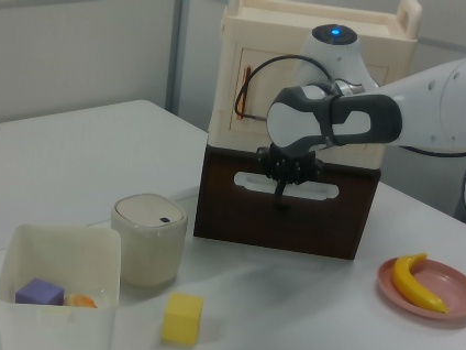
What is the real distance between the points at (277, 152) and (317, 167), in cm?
8.0
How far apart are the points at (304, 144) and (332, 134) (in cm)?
6.6
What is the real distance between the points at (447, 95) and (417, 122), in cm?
5.1
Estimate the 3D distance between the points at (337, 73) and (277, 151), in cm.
22.7
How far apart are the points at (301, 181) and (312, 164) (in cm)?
4.1
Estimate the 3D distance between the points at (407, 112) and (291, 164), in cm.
42.3
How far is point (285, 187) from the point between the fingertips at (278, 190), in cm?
2.3
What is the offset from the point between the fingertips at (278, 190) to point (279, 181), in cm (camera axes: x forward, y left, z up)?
-3.9, 0.5, 1.4
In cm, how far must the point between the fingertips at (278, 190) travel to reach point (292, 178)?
5.1
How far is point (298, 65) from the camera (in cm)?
104.5
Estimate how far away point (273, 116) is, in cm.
98.3
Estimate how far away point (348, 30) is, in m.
1.010
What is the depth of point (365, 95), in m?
0.848
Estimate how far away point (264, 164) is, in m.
1.236
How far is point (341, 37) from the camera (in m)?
0.991
